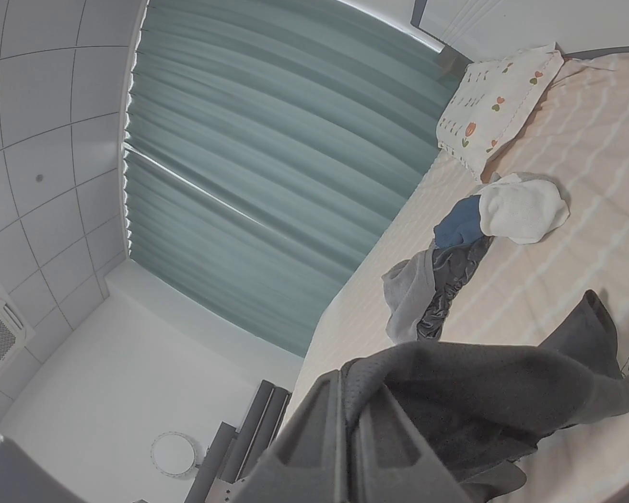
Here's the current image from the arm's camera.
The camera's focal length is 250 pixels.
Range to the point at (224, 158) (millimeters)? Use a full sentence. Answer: Relative to the camera, the point at (224, 158) sits at a depth of 1868 millimeters.
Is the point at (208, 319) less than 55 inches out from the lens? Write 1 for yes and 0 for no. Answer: 0
